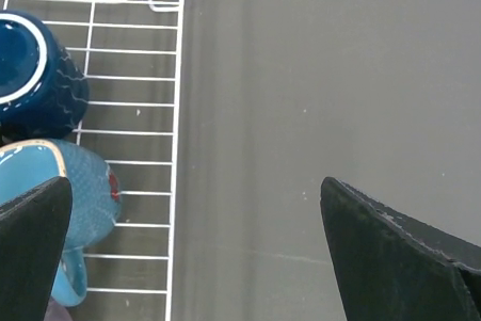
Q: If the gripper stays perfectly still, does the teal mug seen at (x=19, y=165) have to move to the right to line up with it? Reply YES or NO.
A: YES
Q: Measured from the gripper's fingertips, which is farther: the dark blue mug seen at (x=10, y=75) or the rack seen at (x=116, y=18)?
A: rack
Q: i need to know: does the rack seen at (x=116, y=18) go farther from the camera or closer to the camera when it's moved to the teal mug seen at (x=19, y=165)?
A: closer
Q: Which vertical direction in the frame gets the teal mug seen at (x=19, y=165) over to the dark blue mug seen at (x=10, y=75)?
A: up
